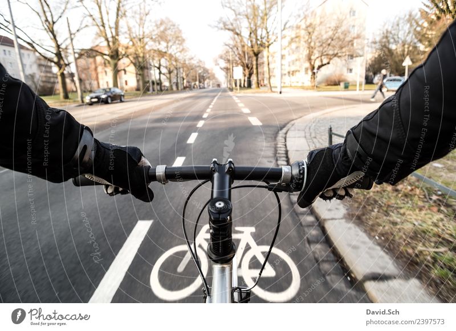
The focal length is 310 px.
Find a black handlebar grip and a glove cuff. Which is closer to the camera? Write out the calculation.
Black handlebar grip: at (84, 181), depth ≈ 59.6 cm
Glove cuff: at (84, 153), depth ≈ 53.8 cm
Compare the depths: 53.8 < 59.6
Closer: glove cuff
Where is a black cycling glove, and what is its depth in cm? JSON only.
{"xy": [331, 176], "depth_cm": 56.0}
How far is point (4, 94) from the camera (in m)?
0.422
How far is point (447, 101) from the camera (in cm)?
39.2
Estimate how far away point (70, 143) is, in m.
0.513
